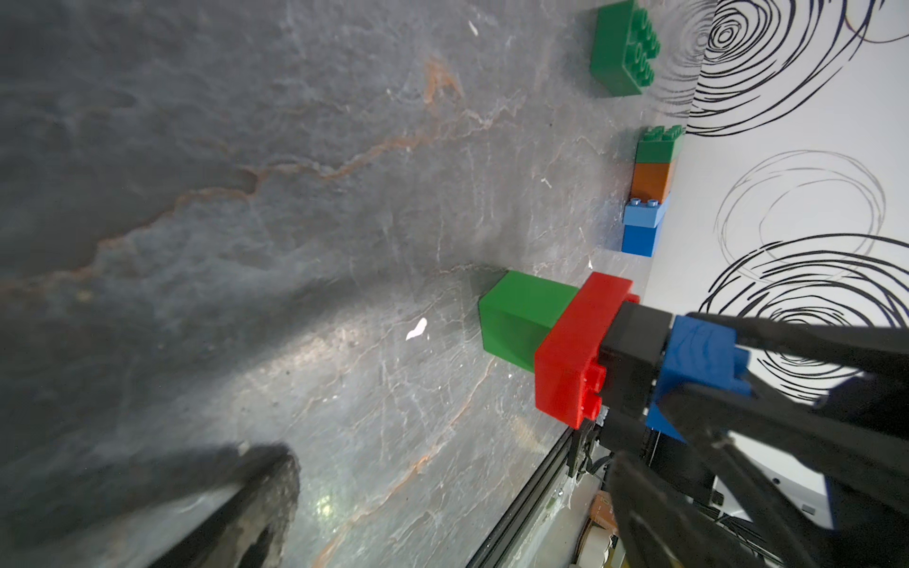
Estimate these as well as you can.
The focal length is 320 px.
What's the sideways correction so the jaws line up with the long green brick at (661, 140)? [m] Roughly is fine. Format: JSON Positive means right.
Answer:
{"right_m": 0.21}
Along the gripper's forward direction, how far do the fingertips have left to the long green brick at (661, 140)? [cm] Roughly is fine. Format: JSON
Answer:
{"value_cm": 28}
